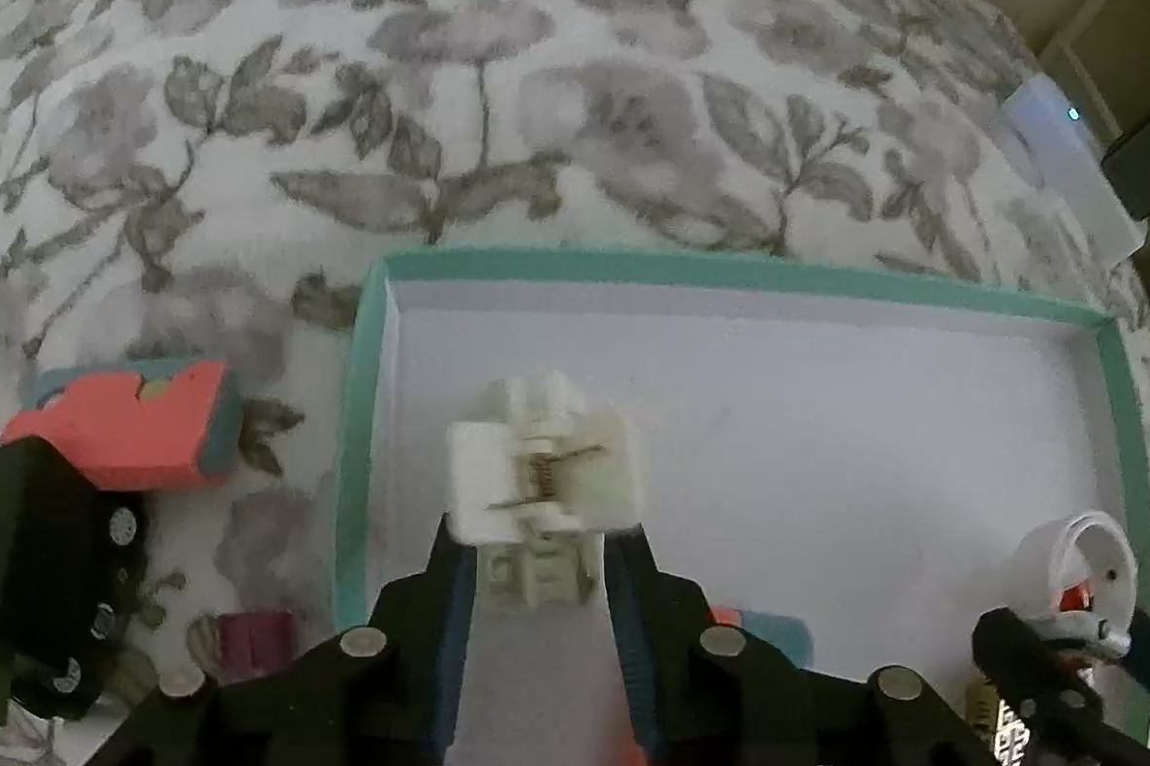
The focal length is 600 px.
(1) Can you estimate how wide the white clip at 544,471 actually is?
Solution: 3.4 centimeters
